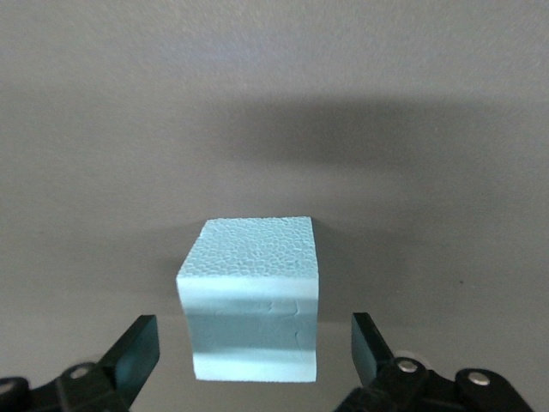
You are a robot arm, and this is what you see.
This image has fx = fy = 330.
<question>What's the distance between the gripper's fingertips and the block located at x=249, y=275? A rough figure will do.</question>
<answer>2 in</answer>
